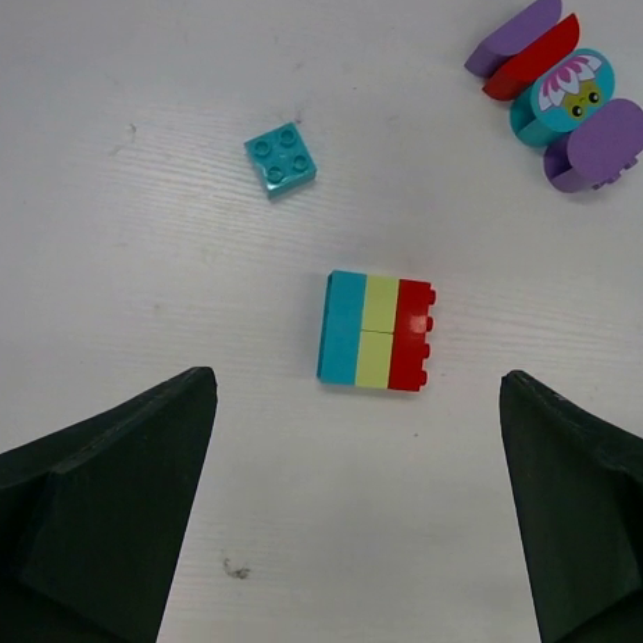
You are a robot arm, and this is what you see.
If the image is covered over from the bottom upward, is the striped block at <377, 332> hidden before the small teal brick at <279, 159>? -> Yes
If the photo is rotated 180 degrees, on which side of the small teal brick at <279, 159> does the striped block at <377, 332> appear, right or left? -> Left
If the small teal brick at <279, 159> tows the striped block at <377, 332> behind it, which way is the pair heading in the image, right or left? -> Left
